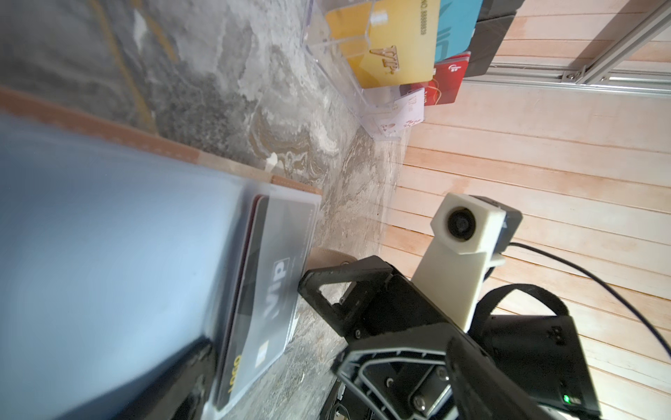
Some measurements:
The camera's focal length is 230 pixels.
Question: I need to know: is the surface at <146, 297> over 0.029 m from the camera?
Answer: Yes.

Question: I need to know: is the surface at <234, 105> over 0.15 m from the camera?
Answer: No.

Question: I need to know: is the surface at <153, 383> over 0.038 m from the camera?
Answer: Yes.

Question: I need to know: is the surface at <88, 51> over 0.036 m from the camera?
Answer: Yes.

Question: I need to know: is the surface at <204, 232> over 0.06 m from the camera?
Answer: Yes.

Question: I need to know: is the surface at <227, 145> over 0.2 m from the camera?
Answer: No.

